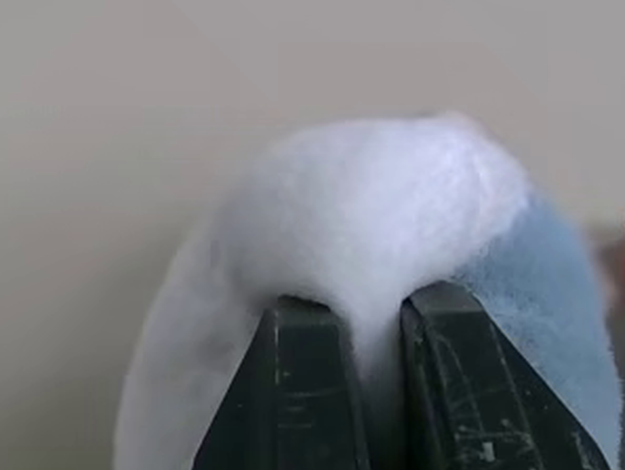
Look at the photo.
Q1. Give me the range from the camera to the white-and-blue plush charm located at x=341, y=228. (in inches)
A1. 3 in.

Q2. Estimate the real-world distance between the point at x=182, y=279 and the white-and-blue plush charm located at x=341, y=228. (in inches)
A2. 1 in.

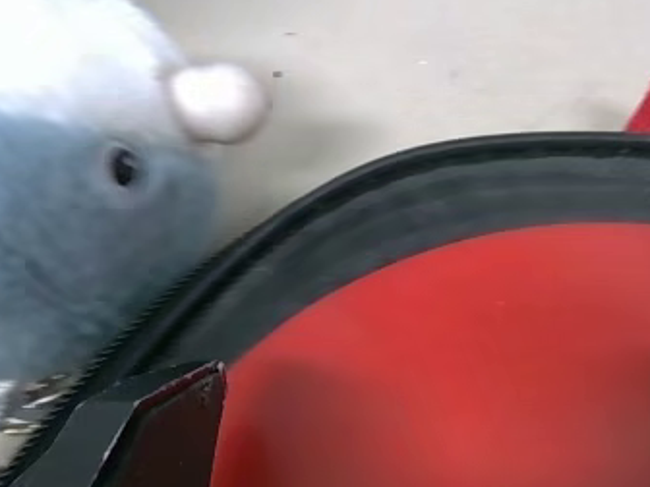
Q3. Give me the range from the camera to the point at x=86, y=194. (in inches)
A3. 5 in.

Q4. Estimate the real-world distance between the point at x=391, y=159 and the point at x=113, y=205. (in inches)
A4. 2 in.

